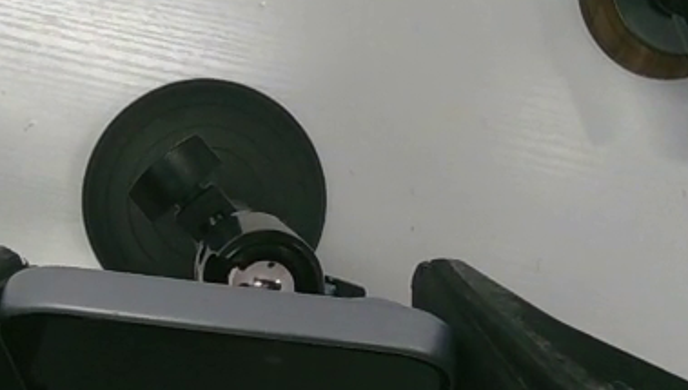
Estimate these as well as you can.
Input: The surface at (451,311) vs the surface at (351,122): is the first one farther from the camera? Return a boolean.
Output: False
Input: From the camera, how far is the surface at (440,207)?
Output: About 39.3cm
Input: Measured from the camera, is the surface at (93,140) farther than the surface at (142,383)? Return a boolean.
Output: True
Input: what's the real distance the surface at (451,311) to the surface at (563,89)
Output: About 30.7cm
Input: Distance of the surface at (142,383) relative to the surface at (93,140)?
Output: About 26.4cm
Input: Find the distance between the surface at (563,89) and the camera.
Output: About 40.3cm
